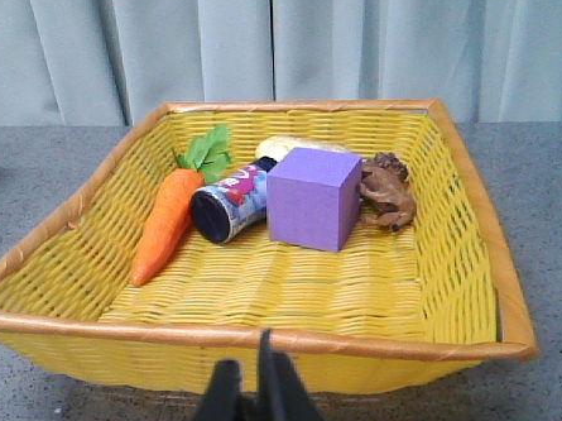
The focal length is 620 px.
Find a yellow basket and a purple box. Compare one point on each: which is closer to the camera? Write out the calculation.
Yellow basket: pixel (404, 309), depth ≈ 41.5 cm
Purple box: pixel (312, 186), depth ≈ 46.8 cm
Comparison: 41.5 < 46.8
Closer to the camera: yellow basket
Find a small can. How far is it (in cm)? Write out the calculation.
Location: (227, 205)
Edge pixels: (227, 177), (250, 223)
Size in pixels = √((250 - 227)² + (223 - 177)²) = 51 px
Physical size ≈ 4.2 cm
Distance = focal length × physical size / size in pixels = 620 × 4.2 / 51 = 51.1 cm
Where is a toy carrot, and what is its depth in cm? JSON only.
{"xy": [205, 159], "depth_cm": 57.0}
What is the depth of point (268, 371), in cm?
10.5
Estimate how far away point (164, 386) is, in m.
0.342
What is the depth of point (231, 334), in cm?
29.3
